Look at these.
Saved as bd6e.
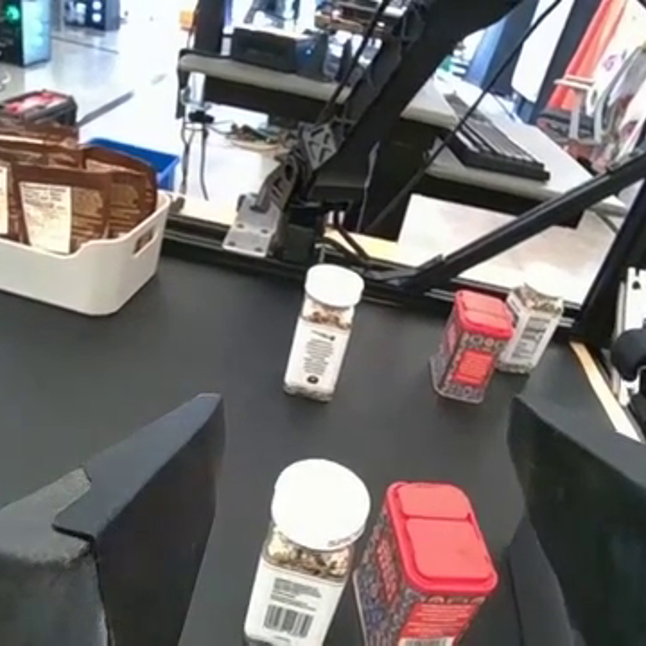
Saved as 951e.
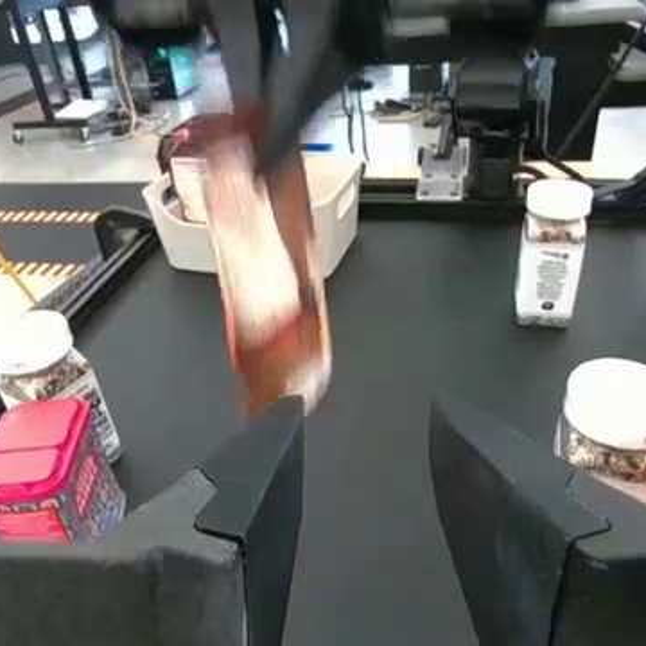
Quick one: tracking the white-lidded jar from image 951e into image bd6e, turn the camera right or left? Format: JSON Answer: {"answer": "left"}
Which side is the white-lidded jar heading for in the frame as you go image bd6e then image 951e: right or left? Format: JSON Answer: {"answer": "right"}
